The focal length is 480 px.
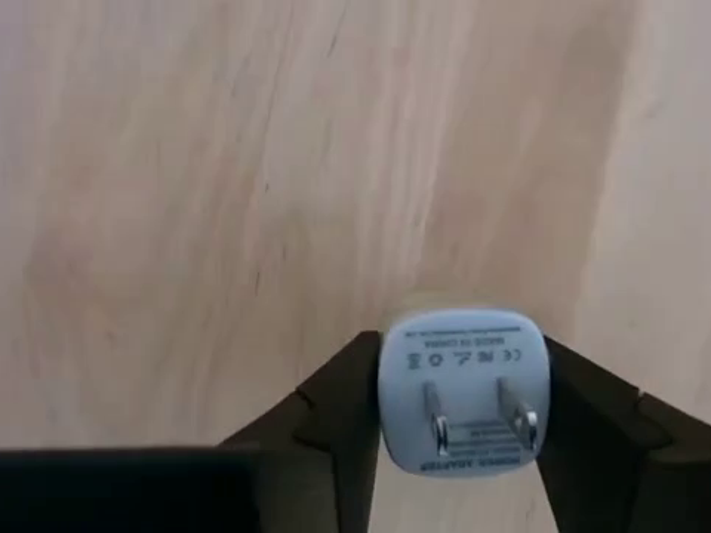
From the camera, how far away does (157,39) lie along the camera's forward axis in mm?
121

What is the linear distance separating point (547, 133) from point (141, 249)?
111mm

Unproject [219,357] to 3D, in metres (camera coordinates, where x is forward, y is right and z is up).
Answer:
(0.124, -0.034, -0.023)

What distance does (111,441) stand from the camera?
123 mm

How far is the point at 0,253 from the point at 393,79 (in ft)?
0.340

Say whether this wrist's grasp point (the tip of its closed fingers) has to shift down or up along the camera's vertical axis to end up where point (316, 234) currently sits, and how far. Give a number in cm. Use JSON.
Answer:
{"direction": "up", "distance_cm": 2.7}

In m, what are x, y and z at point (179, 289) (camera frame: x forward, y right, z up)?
(0.123, -0.043, -0.006)

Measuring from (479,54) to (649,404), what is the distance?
0.100 m

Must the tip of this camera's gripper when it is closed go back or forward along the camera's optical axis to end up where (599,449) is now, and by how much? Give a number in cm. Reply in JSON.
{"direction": "back", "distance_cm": 4.3}

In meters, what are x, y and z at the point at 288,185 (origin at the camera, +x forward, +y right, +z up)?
(0.125, -0.017, 0.021)

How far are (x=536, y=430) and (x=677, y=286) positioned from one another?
8.6cm

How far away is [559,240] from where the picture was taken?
131mm

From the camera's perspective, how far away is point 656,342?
5.28 inches

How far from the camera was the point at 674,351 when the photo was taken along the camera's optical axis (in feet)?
0.442

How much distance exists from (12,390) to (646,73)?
0.187 m

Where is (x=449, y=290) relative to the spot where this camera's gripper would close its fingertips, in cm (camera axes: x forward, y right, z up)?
(2.1, 0.4, 1.2)

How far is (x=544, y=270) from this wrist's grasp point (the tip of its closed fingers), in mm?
43

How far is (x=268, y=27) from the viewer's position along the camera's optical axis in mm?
123

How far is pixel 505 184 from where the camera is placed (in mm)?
129

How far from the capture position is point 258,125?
12.4cm

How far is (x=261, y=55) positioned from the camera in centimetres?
12.3
